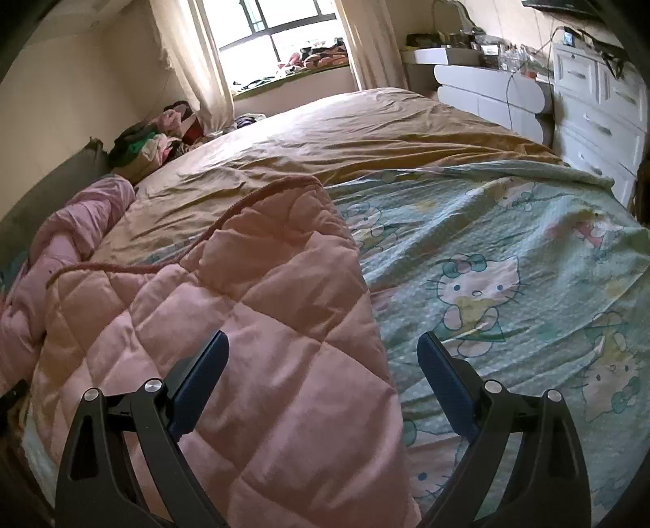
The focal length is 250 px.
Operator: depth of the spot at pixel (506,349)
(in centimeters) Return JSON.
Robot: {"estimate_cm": 15.2}
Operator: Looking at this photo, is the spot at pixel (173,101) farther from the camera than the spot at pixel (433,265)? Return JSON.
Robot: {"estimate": true}
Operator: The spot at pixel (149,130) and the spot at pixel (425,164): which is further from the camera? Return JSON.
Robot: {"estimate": "spot at pixel (149,130)"}
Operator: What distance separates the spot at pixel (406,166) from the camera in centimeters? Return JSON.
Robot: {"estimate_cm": 38.2}
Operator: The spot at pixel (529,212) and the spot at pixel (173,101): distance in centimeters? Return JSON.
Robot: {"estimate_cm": 293.9}
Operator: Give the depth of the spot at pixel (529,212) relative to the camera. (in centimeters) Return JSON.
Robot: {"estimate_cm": 23.5}
